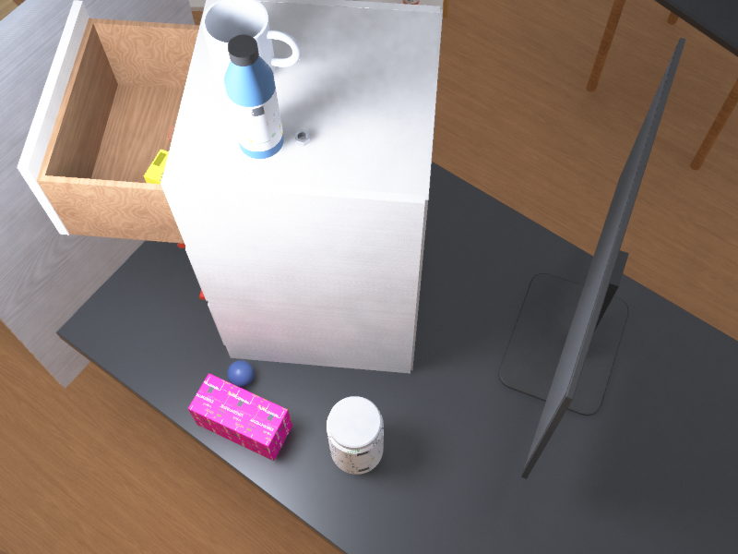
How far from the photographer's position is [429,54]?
41.98 inches

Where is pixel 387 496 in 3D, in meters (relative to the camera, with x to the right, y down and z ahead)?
(0.029, 0.334, 1.335)

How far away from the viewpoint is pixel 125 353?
144.9cm

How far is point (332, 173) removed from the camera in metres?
0.988

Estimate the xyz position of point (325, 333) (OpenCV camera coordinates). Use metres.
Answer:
(-0.066, 0.085, 1.316)

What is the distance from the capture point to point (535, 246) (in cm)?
153.3

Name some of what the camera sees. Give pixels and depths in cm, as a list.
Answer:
- jar (355, 435): 123.7 cm
- monitor (560, 301): 147.2 cm

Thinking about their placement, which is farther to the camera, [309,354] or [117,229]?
[309,354]

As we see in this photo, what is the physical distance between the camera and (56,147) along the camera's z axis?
106.9cm

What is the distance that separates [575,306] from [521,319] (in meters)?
0.095

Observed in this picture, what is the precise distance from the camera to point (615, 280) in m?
1.187

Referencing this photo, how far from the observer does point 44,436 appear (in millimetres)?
2116

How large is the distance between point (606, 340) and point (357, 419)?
0.460m

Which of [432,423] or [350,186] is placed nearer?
[350,186]

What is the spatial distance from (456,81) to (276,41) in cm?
159.6

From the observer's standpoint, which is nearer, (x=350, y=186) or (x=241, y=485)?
(x=350, y=186)

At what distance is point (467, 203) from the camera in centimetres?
157.5

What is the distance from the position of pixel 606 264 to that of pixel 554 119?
158.9cm
